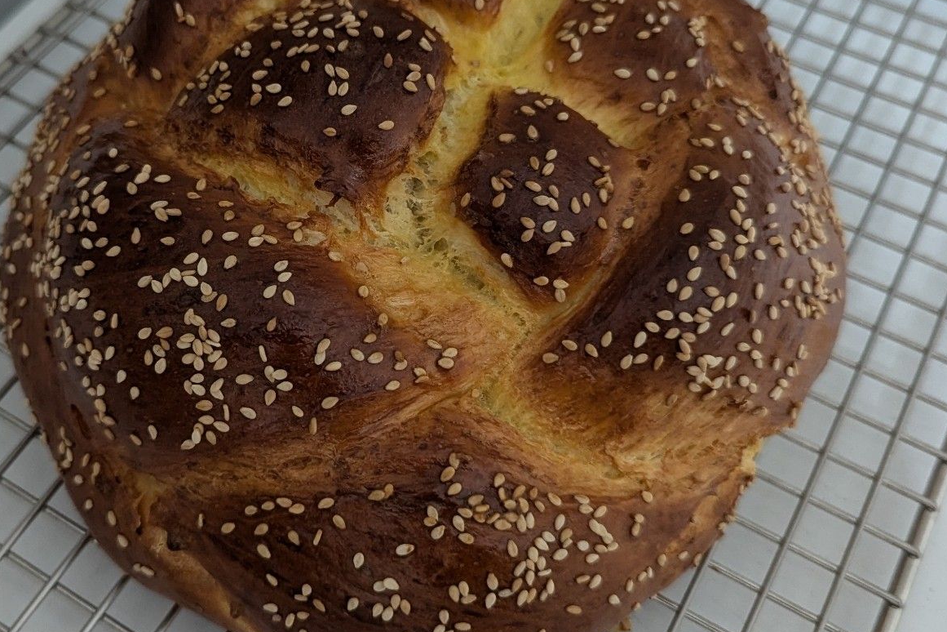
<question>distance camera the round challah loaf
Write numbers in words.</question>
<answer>forty-three centimetres</answer>
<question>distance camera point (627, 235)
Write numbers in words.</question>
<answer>forty-three centimetres</answer>
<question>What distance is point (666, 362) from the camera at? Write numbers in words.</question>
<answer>forty-two centimetres</answer>
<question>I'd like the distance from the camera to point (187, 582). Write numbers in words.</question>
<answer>forty-four centimetres</answer>
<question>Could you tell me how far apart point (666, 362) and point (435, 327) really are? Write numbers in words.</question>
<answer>six centimetres</answer>
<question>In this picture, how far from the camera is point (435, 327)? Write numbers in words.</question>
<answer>forty-two centimetres</answer>
